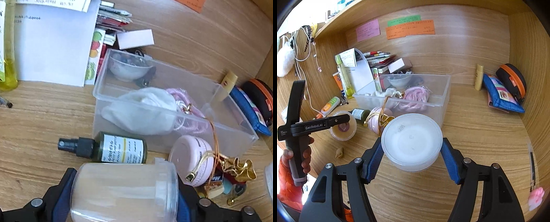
viewer distance to the white cloth @ [142, 114] (m) ... 0.174
Euclidean distance the white cloth @ [142, 114] to the jar @ [123, 197] (m) ... 0.104
deeper of the surface at [98, 35] and the desk @ [16, 143] ... surface at [98, 35]
camera range to the surface at [98, 214] (m) ... 0.079
nearer item, the gold ribbon @ [237, 169] vs the jar @ [123, 197] ... jar
